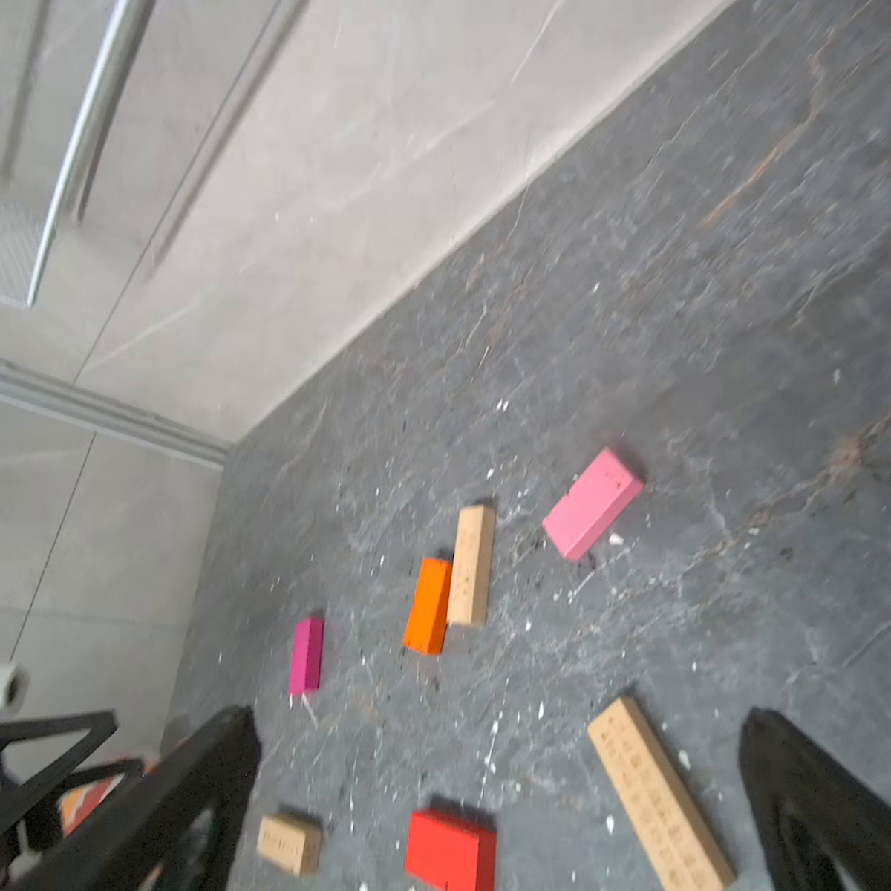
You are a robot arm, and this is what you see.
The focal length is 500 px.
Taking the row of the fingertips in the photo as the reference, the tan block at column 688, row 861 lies below it.
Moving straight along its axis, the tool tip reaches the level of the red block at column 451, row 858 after 0.094 m.
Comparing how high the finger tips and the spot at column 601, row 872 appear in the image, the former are higher.
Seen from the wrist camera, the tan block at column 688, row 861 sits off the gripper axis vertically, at 0.151 m down.
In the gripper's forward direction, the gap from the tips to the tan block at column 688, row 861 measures 0.052 m.
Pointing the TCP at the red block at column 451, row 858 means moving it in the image down.
